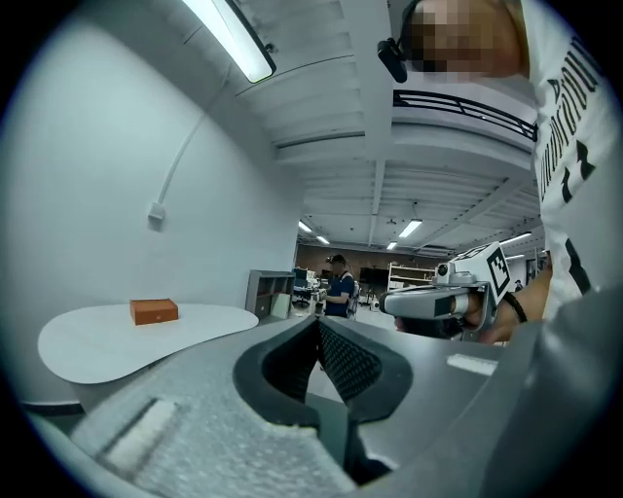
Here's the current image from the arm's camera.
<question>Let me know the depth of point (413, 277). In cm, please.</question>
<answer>467.3 cm.</answer>
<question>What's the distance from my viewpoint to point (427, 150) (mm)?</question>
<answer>I'd say 1023 mm.</answer>
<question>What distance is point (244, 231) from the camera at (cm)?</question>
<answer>About 140.6 cm from the camera.</answer>
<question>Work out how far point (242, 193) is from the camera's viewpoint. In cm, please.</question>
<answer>I'd estimate 131.5 cm.</answer>
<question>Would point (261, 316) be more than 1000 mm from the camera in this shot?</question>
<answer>yep</answer>
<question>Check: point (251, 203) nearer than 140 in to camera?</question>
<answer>yep</answer>
